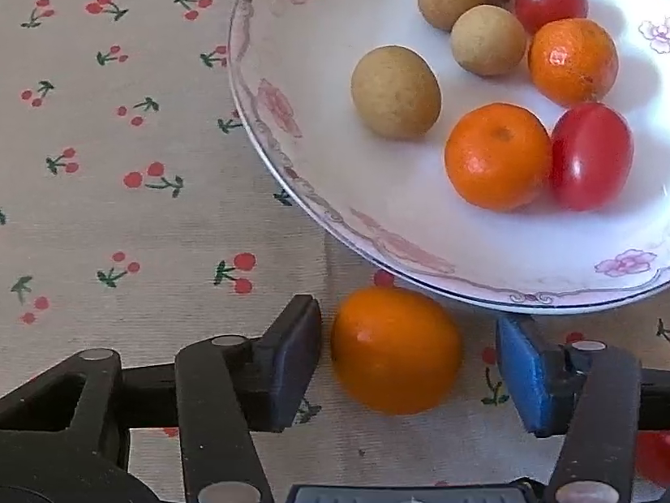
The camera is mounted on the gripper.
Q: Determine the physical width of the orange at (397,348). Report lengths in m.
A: About 0.032 m, judging by the image.
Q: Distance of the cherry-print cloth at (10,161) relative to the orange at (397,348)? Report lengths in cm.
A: Close to 14.1 cm.
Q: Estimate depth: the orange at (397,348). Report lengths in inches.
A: I'd estimate 5.6 in.
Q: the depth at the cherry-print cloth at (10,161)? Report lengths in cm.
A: The depth is 17.1 cm.
